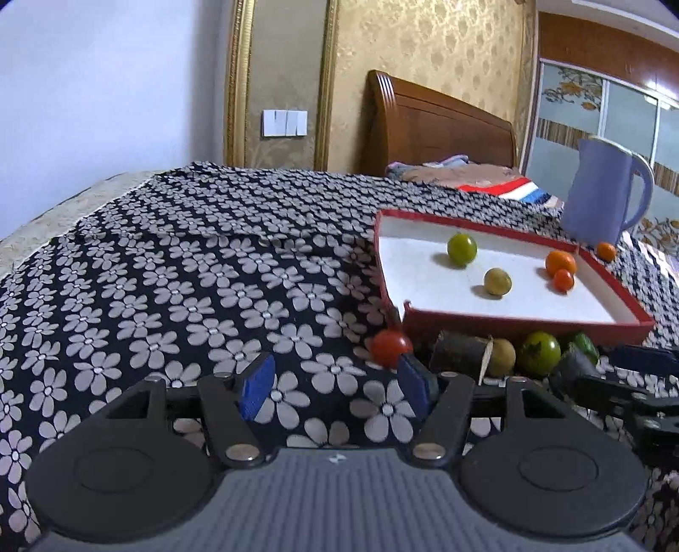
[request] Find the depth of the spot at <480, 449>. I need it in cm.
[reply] 5.6
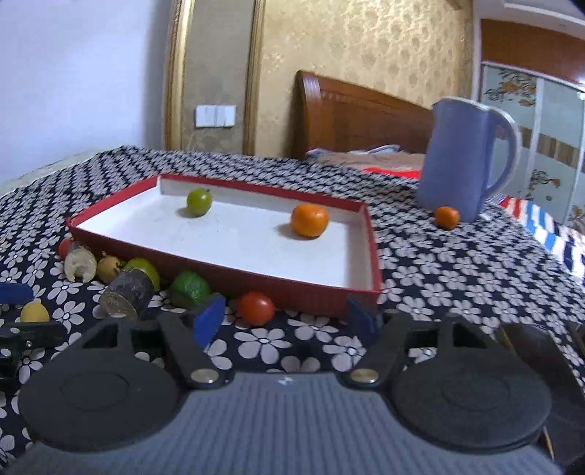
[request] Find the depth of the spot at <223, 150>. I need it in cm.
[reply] 115.3
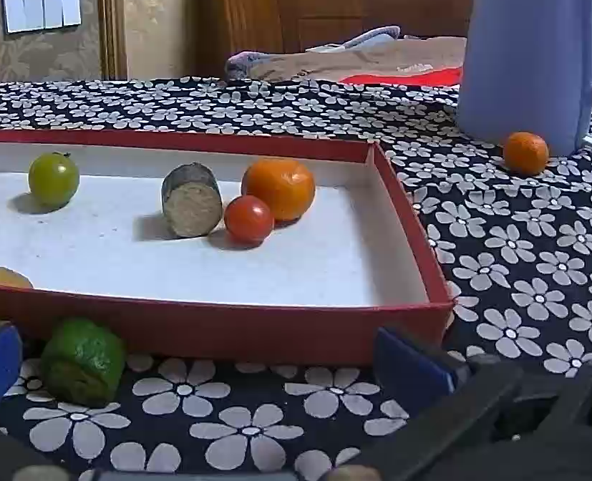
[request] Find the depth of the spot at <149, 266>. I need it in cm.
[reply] 27.4
